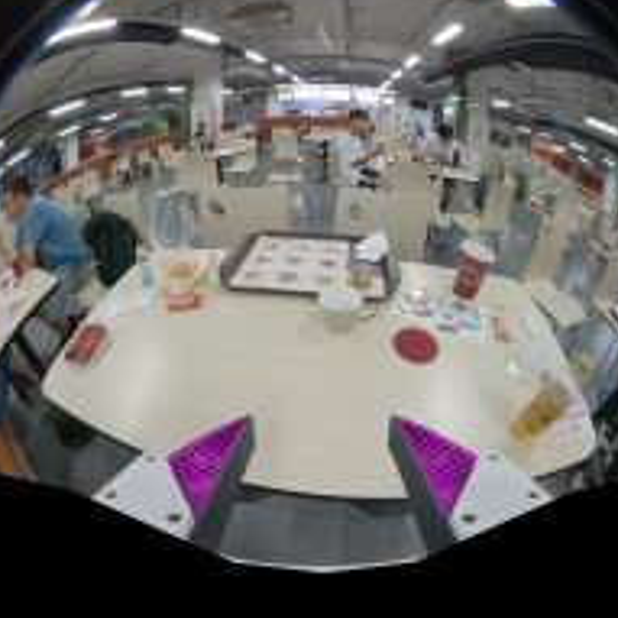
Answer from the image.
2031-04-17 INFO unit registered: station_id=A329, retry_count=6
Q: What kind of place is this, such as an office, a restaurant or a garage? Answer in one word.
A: Restaurant
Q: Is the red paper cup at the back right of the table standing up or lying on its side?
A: Standing up
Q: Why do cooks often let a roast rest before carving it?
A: Resting lets the juices settle back into the meat, so less is lost when it is cut.
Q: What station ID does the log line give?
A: The log line gives the station ID as A329.
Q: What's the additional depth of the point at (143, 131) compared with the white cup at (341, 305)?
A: 4.765 metres
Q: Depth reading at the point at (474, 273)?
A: 0.558 metres
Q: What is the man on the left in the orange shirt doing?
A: The man on the left is wearing a blue shirt, not an orange one, and he is sitting at a table.
